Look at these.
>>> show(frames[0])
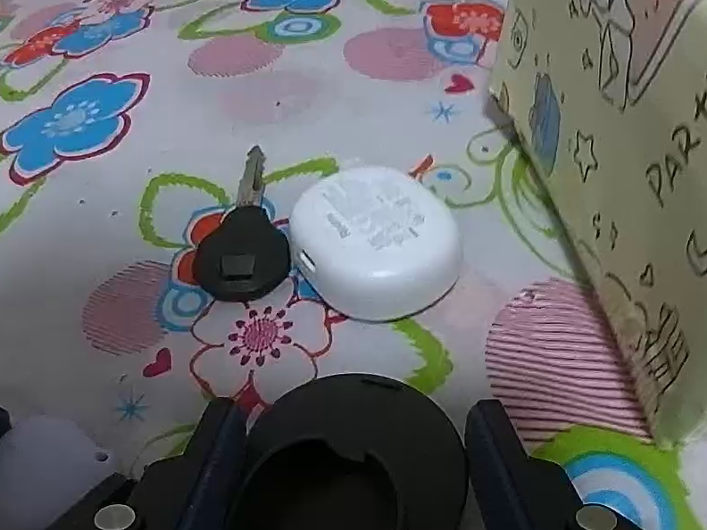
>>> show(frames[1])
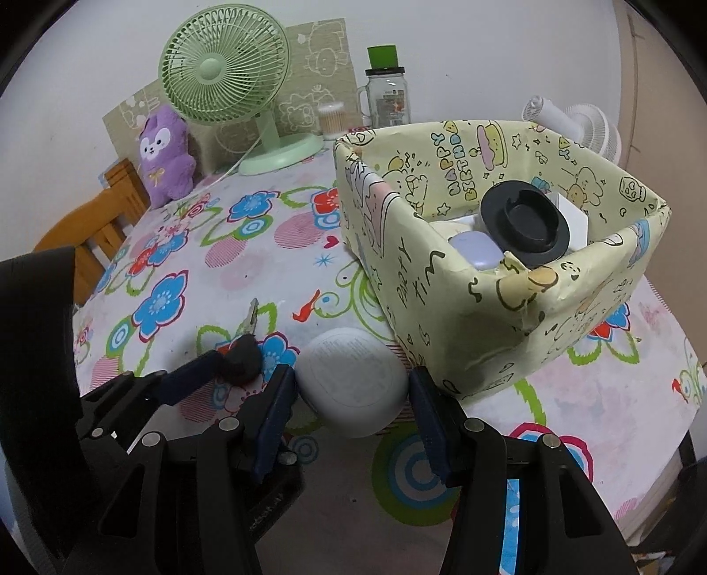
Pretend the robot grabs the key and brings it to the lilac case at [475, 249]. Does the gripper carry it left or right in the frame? right
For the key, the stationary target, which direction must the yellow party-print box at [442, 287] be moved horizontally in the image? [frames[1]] left
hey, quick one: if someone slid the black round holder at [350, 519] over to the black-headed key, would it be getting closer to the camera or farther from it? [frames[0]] farther
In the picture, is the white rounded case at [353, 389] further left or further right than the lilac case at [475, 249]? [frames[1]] left
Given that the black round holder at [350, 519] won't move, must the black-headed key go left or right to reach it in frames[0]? right
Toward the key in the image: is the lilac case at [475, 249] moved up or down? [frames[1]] down
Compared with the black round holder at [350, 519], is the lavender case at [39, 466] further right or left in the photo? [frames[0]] left
